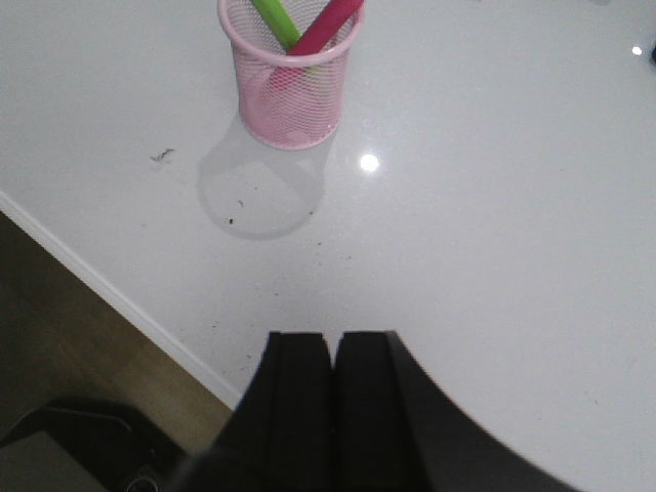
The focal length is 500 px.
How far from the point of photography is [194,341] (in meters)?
0.327

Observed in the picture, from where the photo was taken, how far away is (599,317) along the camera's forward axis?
1.157 ft

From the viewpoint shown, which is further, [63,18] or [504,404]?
[63,18]

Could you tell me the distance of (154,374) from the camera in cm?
103.0

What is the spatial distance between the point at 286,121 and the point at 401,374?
0.937ft

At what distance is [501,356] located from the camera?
0.336m

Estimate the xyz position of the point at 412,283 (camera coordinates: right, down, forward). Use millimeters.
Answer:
(62, 35, 354)

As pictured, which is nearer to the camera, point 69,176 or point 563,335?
point 563,335

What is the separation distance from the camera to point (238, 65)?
0.326 metres

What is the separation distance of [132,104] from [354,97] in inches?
6.94

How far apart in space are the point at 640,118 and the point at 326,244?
0.293 meters

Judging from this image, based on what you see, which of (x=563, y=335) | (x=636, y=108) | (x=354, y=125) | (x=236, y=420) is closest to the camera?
(x=236, y=420)

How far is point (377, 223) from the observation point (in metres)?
0.371

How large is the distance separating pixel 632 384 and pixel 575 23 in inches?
12.79

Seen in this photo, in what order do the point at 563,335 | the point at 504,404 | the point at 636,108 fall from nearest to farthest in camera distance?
the point at 504,404 < the point at 563,335 < the point at 636,108

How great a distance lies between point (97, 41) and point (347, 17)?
23.0 cm

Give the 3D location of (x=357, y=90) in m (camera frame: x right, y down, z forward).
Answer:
(0.027, -0.119, 0.420)

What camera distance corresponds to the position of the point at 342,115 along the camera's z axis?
409mm

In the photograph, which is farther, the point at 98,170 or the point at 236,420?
the point at 98,170

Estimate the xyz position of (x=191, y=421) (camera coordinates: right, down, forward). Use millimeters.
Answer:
(-263, 370, 1002)

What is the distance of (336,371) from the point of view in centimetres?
10.3

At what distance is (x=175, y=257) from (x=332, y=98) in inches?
6.12

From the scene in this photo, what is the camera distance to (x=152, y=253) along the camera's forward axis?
350 mm
